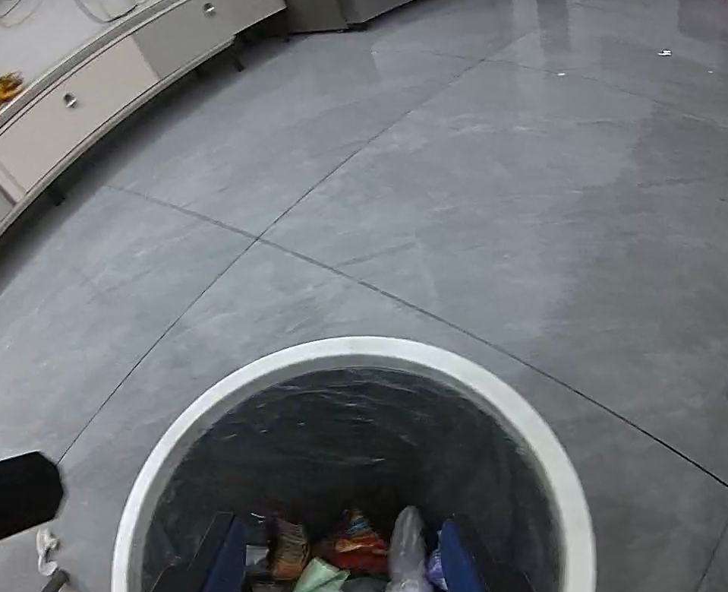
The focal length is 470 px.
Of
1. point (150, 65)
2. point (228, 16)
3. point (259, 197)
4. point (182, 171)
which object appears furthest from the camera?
point (228, 16)

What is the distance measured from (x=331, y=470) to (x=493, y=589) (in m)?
0.276

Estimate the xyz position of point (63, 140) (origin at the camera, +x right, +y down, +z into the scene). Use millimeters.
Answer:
(-895, -537, 1172)

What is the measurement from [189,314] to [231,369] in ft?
0.535

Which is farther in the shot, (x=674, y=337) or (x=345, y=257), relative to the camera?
(x=345, y=257)

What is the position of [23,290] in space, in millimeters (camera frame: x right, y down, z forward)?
(-908, -70, 1023)

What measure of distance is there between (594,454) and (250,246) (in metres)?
0.629

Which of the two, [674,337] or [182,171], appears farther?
[182,171]

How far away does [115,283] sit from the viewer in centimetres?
87.0

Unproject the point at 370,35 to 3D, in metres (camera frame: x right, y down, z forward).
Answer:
(0.031, -0.931, 1.462)

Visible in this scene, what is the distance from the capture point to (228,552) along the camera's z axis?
0.307ft

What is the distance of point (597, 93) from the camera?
91.2 centimetres

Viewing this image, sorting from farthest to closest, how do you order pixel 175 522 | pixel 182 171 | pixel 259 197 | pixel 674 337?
pixel 182 171 → pixel 259 197 → pixel 674 337 → pixel 175 522

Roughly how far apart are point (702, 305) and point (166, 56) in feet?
5.197

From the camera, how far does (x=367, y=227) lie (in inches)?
29.43

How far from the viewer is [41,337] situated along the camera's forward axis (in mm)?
849

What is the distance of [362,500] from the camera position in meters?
0.364

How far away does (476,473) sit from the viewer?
26.2cm

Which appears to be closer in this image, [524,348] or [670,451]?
[670,451]

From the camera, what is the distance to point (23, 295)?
100.8cm

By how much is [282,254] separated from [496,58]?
2.782 feet

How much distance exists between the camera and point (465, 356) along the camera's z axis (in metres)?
0.549

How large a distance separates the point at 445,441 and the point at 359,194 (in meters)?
0.604
